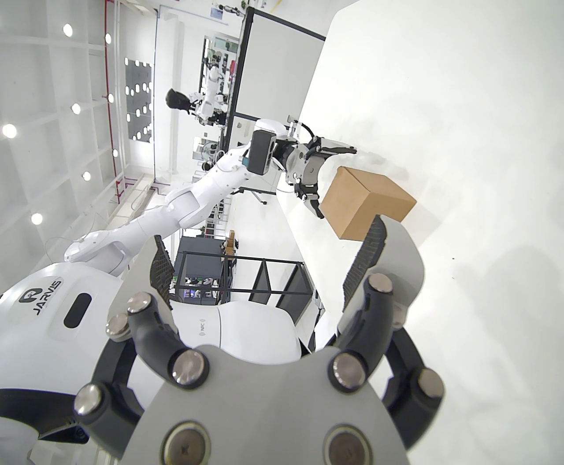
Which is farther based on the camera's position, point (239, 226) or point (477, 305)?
point (239, 226)

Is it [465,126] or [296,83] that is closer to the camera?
[465,126]

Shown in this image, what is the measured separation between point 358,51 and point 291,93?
481mm

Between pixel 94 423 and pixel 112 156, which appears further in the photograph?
pixel 112 156

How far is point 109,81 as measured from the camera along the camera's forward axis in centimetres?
521.6

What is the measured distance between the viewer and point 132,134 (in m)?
6.062

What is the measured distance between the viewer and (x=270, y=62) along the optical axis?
0.792 metres

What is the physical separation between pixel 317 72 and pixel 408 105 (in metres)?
0.439

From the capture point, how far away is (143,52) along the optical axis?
17.363 feet

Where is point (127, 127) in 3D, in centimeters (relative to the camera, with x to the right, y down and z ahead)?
(-420.2, -288.6, 592.6)

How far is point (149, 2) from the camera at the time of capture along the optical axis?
4.761 metres

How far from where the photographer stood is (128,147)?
6.039m

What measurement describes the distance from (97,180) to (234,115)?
6.440 meters

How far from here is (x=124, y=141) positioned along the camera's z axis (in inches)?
234.05

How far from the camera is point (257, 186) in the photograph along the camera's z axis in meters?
1.149

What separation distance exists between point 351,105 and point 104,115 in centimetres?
731.7

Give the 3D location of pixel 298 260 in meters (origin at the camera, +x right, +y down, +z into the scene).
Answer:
(0.257, 0.351, 2.172)
